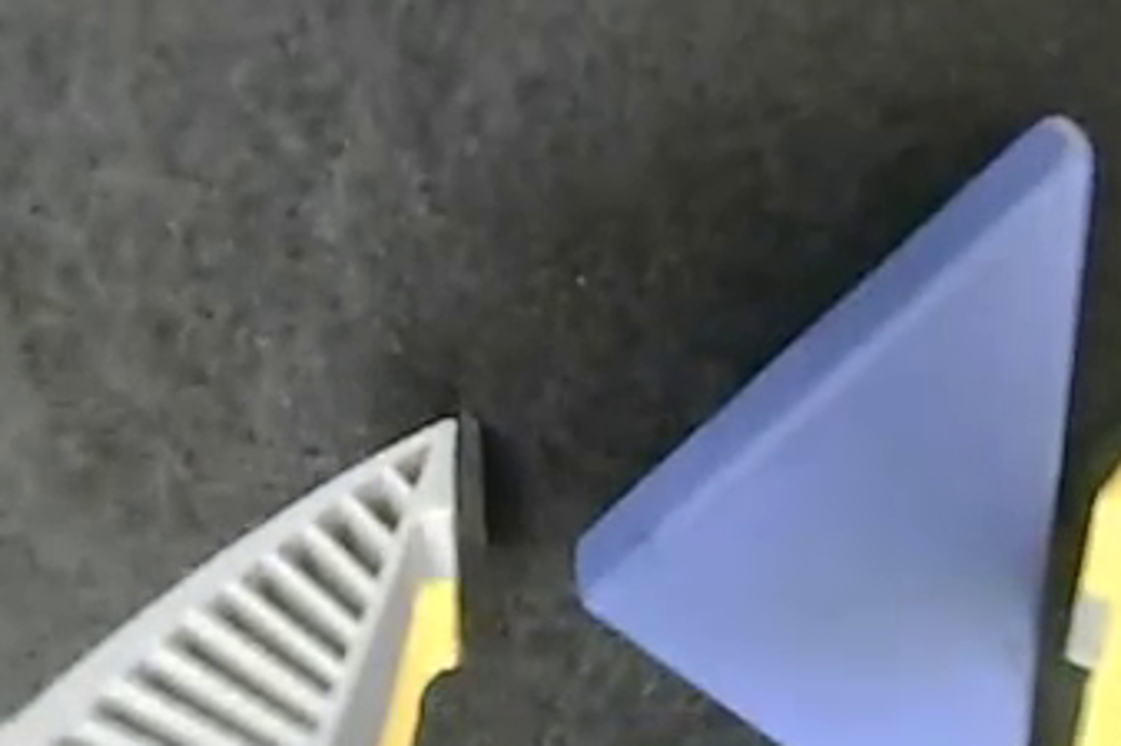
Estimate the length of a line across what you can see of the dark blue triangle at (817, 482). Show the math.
Real size ≈ 2.7 cm
Endpoints: (659, 464), (1055, 510)
Apparent size = √((1055 − 659)² + (510 − 464)²) = 399 px
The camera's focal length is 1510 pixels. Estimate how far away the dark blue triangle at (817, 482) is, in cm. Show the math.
Distance from the camera = focal length × real size / apparent size = 1510 × 2.7 / 399 = 10.2 cm
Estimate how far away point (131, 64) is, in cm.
9.7
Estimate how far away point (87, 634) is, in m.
0.12
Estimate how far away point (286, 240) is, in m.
0.10
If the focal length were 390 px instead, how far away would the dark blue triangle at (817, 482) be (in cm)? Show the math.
Distance from the camera = focal length × real size / apparent size = 390 × 2.7 / 399 = 2.6 cm
